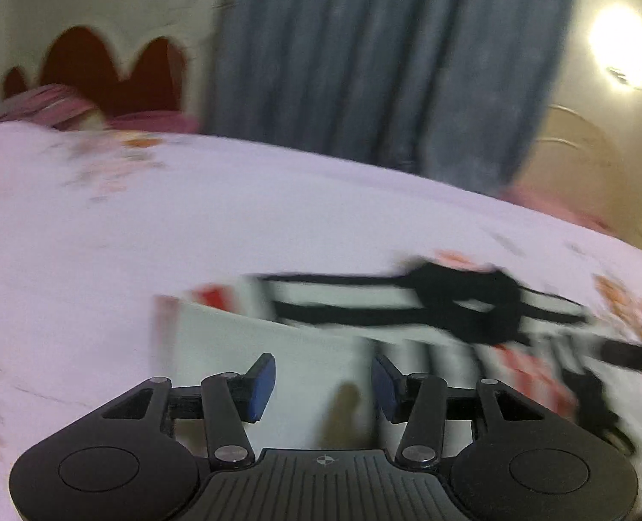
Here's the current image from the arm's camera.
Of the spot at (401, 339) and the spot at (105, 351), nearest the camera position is the spot at (105, 351).
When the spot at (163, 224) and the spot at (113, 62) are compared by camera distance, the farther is the spot at (113, 62).
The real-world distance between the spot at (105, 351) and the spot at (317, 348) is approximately 135 mm.
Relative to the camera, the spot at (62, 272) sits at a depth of 193 mm.
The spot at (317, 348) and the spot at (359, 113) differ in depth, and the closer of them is the spot at (317, 348).
